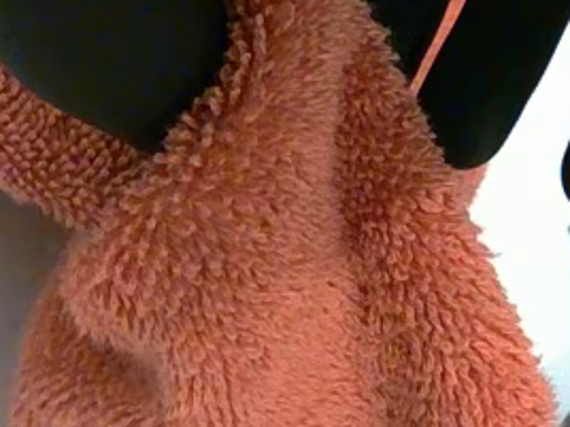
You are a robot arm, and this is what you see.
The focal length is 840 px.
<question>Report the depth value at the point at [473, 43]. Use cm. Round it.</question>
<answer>Depth: 12cm.</answer>
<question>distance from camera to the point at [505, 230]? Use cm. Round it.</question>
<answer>Approximately 25cm.</answer>
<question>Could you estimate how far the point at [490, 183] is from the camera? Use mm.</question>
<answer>Maybe 255mm.</answer>
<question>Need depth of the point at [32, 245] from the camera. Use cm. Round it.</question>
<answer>The point at [32, 245] sits about 16cm away.</answer>
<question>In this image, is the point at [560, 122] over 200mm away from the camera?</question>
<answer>Yes.</answer>
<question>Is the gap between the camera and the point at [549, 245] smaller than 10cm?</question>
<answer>No.</answer>
